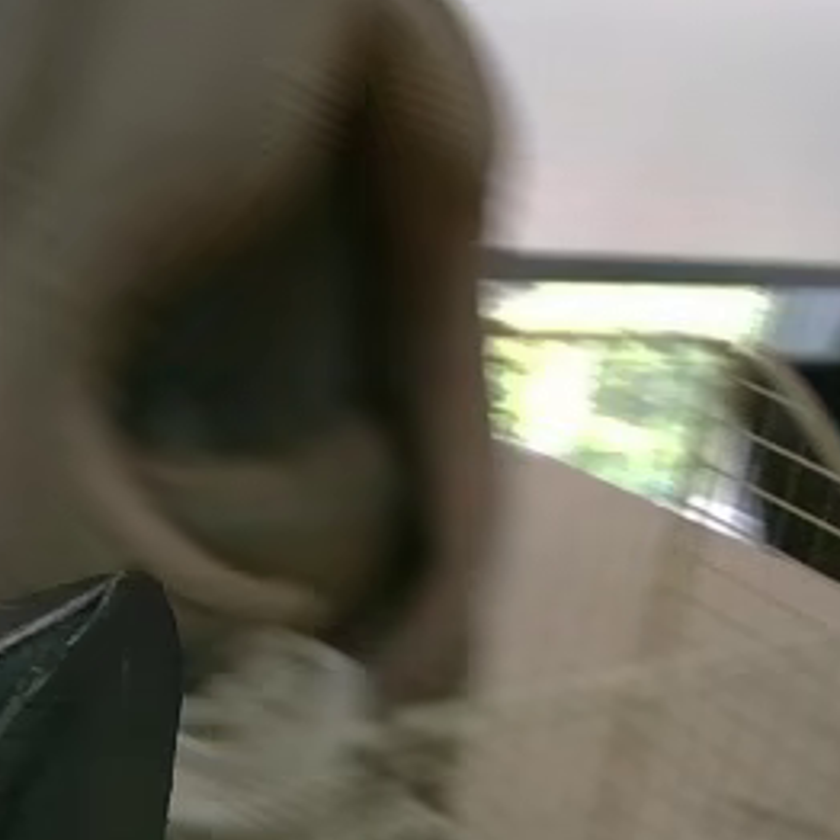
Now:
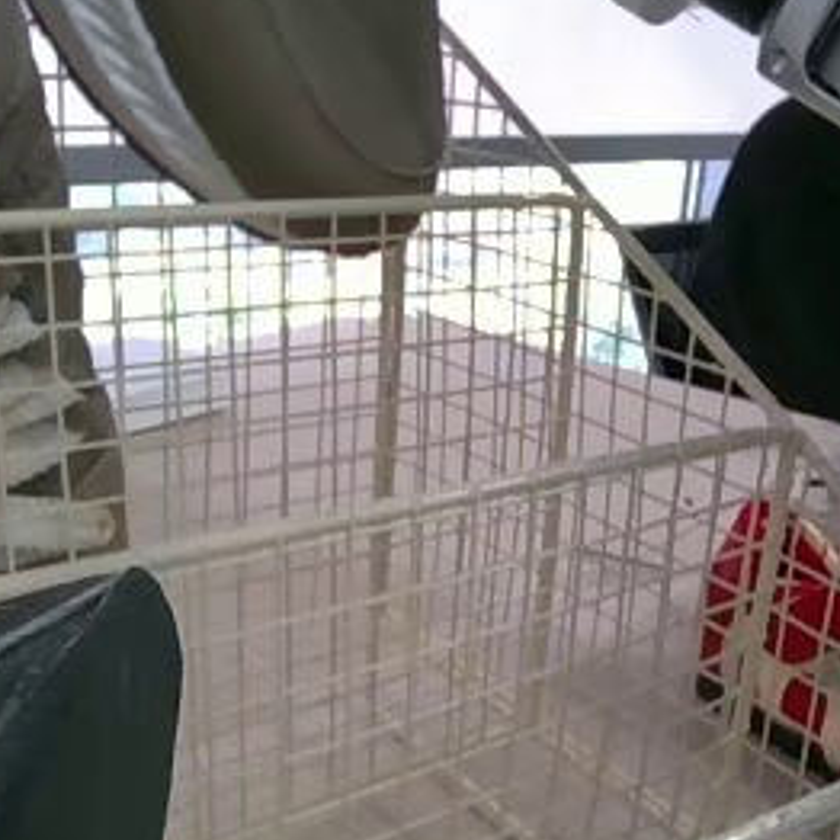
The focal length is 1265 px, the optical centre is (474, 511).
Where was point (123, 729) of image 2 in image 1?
on the gripper
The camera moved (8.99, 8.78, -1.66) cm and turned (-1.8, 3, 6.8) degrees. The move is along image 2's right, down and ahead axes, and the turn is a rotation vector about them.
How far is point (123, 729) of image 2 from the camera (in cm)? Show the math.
In image 1: it moves with the camera, so can't triangulate
Depth by eye ≈ 8.4 cm
